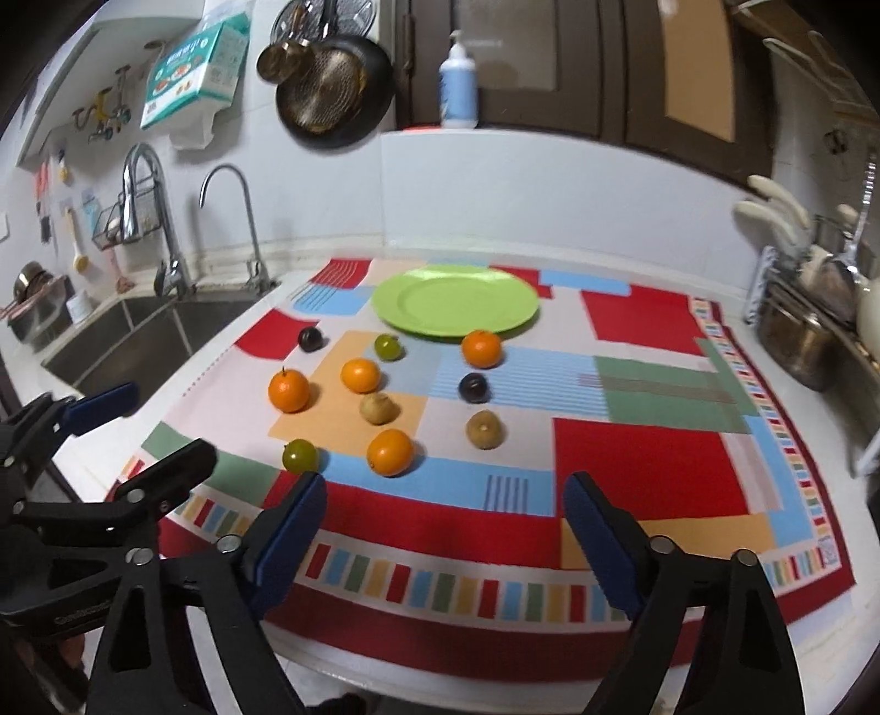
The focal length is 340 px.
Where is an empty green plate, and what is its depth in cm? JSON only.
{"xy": [455, 300], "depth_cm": 45.3}
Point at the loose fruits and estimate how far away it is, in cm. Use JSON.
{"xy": [361, 374], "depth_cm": 29.4}
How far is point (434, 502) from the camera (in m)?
0.219
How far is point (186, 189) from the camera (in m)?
0.528
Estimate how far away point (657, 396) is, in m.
0.302
